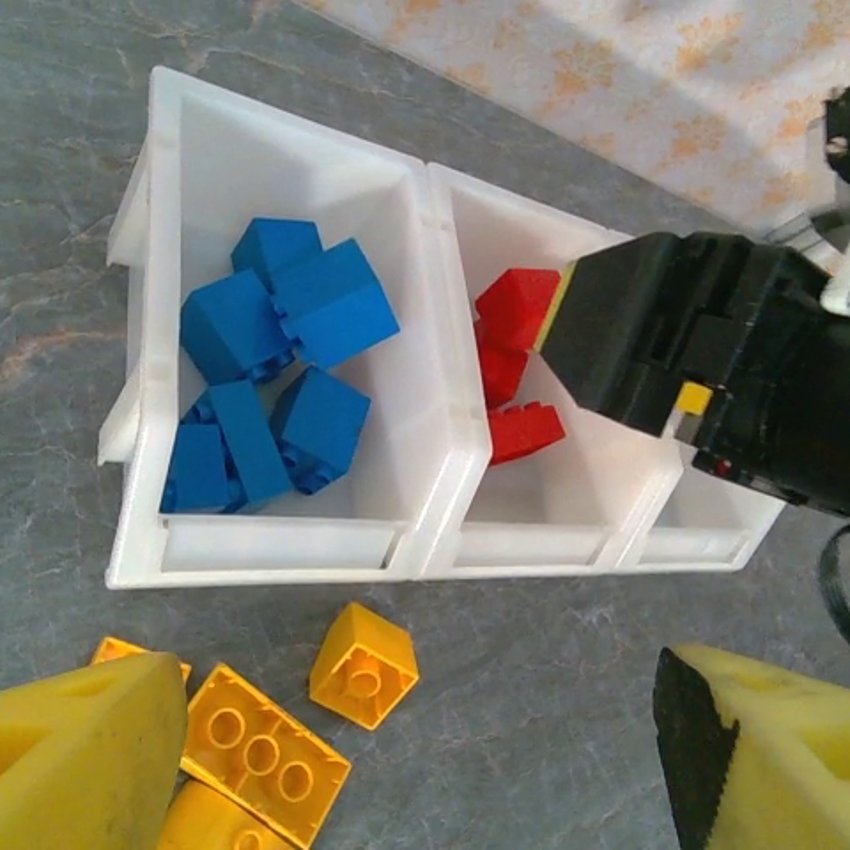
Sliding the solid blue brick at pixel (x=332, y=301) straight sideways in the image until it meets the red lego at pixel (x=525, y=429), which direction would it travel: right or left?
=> Right.
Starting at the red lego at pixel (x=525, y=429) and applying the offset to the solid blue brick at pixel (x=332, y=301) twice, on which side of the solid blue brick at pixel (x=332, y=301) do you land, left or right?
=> Left.
